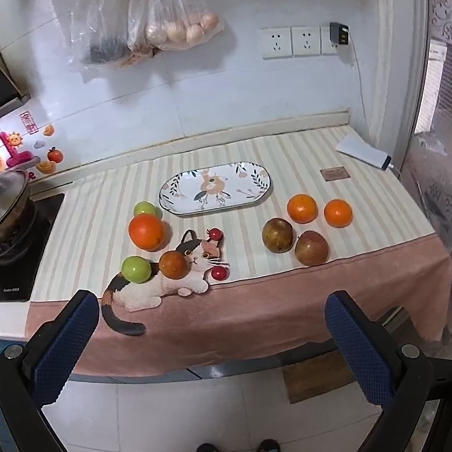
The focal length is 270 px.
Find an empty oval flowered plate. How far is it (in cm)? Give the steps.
Location: (214, 188)
Edge pixels: (158, 199), (271, 179)
Size in pixels = √((271 - 158)² + (199 - 179)²) = 115 px
True size ≈ 28.1 cm
Distance from the camera = focal length · true size / size in pixels = 270 · 28.1 / 115 = 66.0 cm
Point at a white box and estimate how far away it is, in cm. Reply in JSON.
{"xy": [364, 151], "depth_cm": 68.1}
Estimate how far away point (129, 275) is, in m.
0.521
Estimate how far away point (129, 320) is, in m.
0.484
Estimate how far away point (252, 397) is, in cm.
95.0
